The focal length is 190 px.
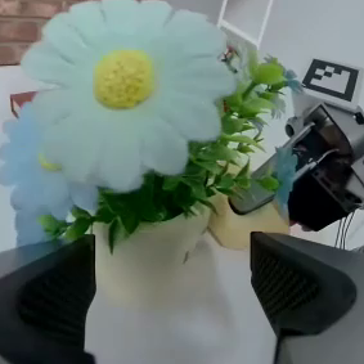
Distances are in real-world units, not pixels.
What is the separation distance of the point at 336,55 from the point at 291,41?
0.217m

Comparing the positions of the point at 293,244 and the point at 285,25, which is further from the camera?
the point at 285,25

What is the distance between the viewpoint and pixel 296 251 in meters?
0.063

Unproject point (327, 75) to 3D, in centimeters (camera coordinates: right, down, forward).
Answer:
(14.7, -9.8, 14.8)

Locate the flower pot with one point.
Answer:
(150,256)

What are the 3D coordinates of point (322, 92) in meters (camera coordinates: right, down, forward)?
(0.131, -0.076, 0.144)

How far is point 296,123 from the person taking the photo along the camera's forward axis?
0.192m

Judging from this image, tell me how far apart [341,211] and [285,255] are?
17.4 centimetres

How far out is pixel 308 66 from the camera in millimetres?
161

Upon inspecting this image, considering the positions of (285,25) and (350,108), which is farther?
(285,25)

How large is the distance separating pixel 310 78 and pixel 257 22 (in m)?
0.560

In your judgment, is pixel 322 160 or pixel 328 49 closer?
pixel 322 160

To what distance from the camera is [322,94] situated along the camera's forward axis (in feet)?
0.472

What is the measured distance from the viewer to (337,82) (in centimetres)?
14.1

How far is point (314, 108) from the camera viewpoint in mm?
148

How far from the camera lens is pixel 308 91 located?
151mm

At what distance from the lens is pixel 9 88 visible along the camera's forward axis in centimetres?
29.4

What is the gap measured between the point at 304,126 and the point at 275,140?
419 mm
